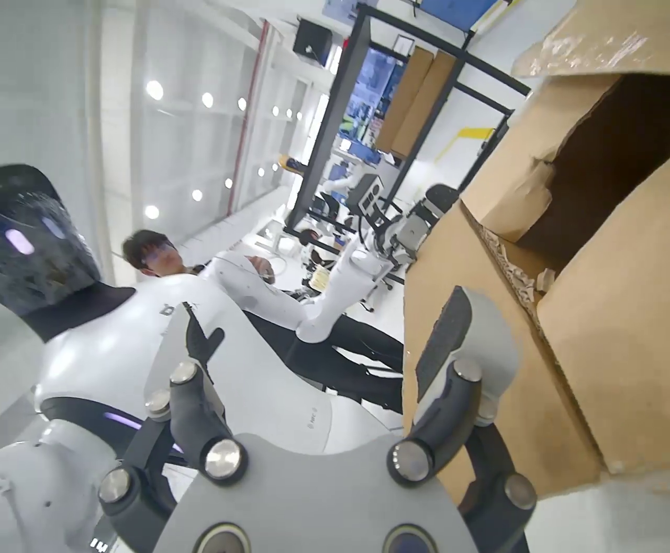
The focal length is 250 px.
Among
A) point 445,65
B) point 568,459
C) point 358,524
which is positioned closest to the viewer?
point 358,524

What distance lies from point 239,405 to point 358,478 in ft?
1.301

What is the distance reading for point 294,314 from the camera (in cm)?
77.8

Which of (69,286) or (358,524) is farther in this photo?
(69,286)

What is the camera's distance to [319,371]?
3.546 feet

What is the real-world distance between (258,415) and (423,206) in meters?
0.420

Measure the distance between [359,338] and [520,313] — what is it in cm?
99.0

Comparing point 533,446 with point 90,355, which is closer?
point 533,446

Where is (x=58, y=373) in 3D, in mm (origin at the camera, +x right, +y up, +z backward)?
(-332, -118, -294)

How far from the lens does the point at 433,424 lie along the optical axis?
0.200 ft

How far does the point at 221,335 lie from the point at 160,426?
375 mm

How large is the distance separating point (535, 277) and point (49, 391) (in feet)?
1.677

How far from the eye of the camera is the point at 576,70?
0.143 m

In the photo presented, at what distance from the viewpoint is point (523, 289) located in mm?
166

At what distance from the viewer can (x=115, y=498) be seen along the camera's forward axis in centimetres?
5.6

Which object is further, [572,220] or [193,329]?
[572,220]

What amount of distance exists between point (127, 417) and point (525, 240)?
465 millimetres

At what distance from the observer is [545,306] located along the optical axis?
142 mm

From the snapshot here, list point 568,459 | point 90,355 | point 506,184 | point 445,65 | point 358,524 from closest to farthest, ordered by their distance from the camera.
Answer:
point 358,524, point 568,459, point 506,184, point 90,355, point 445,65

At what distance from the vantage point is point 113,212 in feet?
13.403

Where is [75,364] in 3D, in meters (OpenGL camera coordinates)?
(-0.318, -0.109, -0.305)

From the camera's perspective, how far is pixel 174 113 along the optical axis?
405.0cm

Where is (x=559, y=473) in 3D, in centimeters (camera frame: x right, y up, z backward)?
(10.5, -8.9, -10.7)
